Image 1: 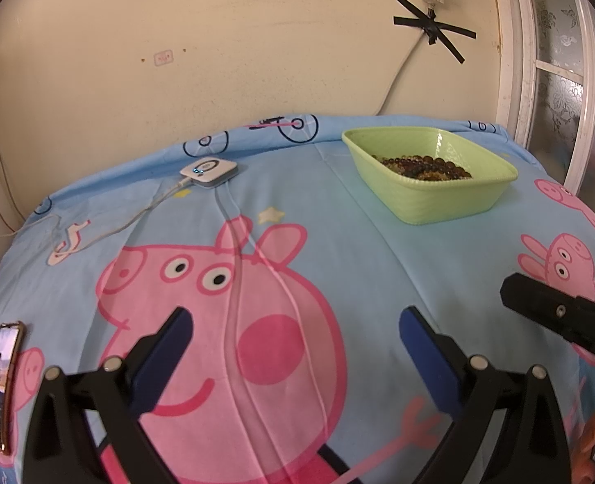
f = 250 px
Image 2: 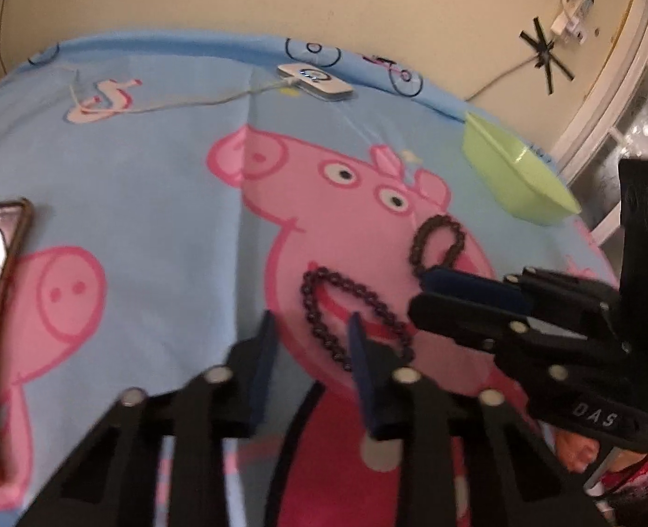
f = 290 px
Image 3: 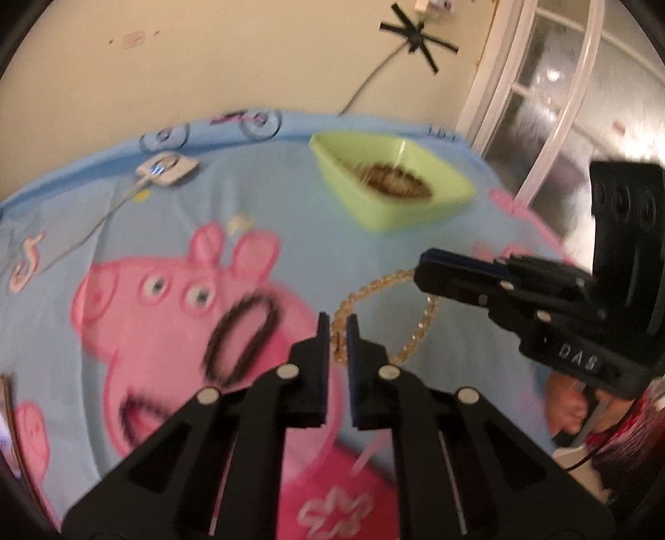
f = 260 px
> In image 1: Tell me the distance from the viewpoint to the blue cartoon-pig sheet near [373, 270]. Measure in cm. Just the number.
18
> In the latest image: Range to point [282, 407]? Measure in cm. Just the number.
7
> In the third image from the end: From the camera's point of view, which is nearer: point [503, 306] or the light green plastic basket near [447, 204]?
point [503, 306]
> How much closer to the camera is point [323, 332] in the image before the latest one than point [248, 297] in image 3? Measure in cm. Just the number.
5
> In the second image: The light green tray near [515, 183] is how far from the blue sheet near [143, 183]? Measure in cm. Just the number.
34
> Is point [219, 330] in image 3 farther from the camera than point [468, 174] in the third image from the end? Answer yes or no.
No
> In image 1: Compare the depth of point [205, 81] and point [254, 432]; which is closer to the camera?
point [254, 432]
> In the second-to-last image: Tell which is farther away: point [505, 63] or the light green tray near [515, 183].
point [505, 63]
